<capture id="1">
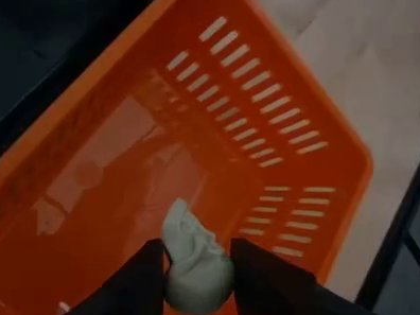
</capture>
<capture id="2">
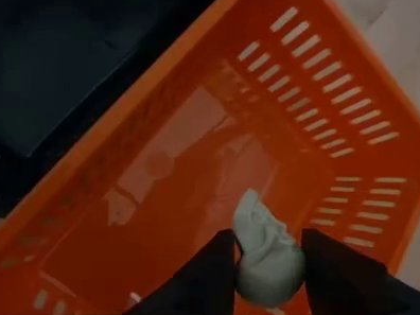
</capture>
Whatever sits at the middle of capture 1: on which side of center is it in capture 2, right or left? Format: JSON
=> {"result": "right"}
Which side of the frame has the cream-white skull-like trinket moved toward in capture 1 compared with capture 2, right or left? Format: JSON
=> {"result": "left"}
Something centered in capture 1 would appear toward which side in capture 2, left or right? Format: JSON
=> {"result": "right"}
